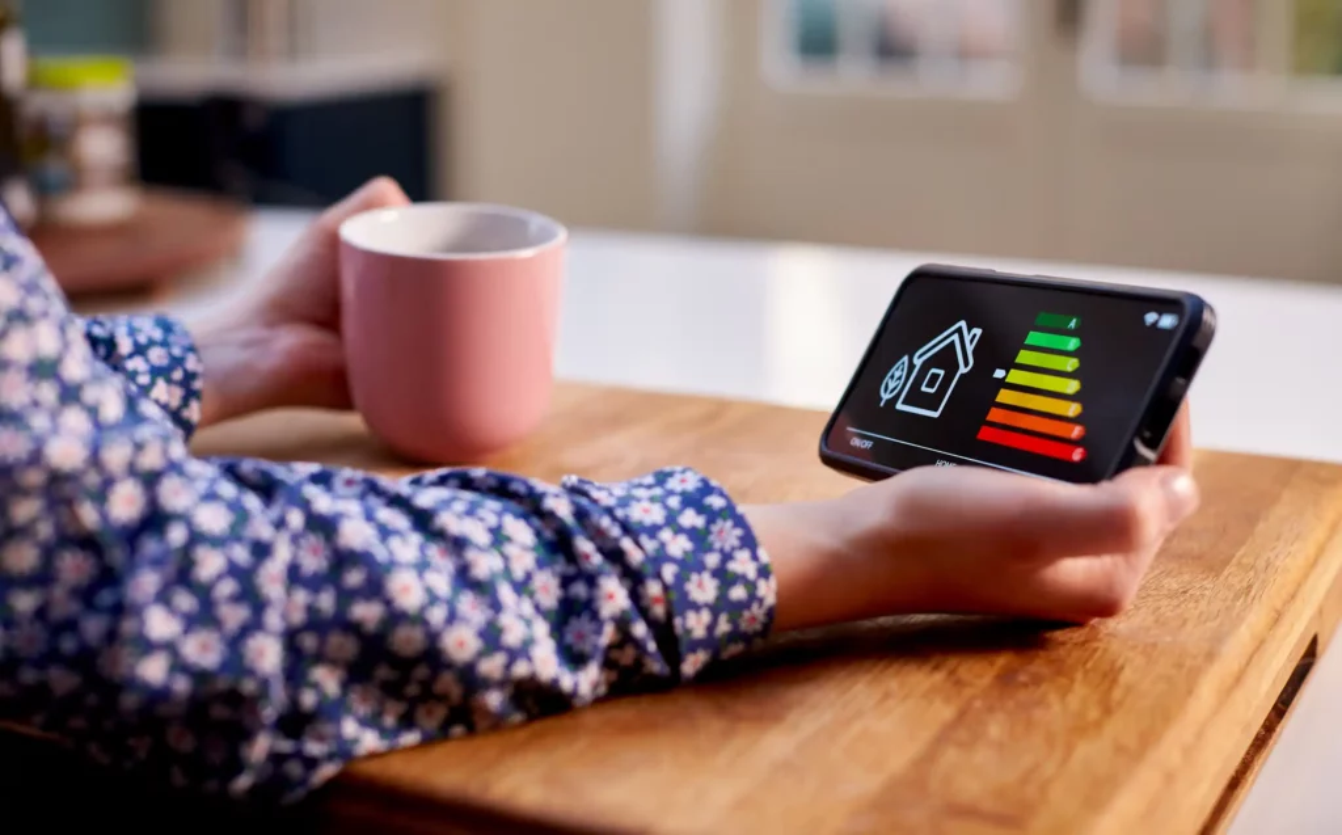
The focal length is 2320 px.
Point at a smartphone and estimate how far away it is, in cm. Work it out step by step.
Pixel: (1018, 378)
Edges: (839, 404), (1210, 345)
Size in the image = sqrt((1210 - 839)^2 + (404 - 345)^2) = 376 px
Physical size: about 12.7 cm
Distance from the camera = focal length * physical size / size in the image = 2320 * 12.7 / 376 = 78.4 cm
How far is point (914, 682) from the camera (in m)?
0.723
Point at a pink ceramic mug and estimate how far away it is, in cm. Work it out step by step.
Pixel: (450, 324)
Edges: (447, 463), (452, 203)
Size in the image = sqrt((452 - 447)^2 + (463 - 203)^2) = 260 px
Physical size: about 10.1 cm
Distance from the camera = focal length * physical size / size in the image = 2320 * 10.1 / 260 = 90.1 cm
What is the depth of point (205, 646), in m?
0.683
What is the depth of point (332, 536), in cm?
70.7
